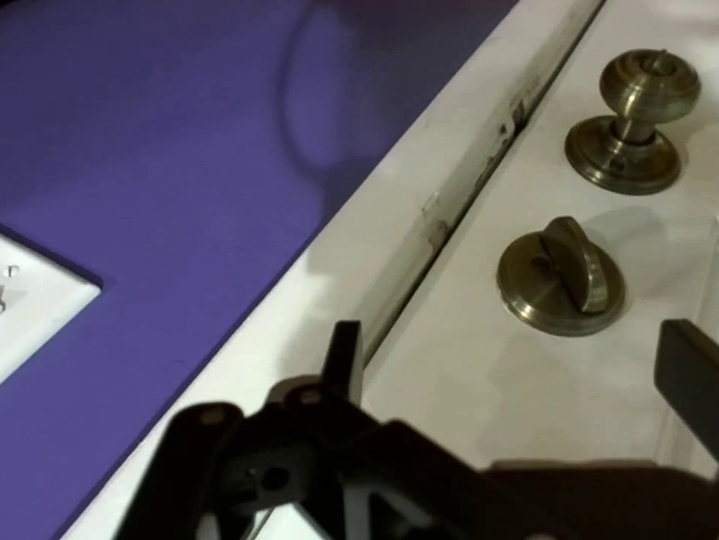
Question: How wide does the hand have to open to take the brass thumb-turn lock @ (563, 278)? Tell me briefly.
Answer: Best guess: 2.4 inches.

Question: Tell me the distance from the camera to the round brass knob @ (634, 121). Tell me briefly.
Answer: Depth: 11.7 inches.

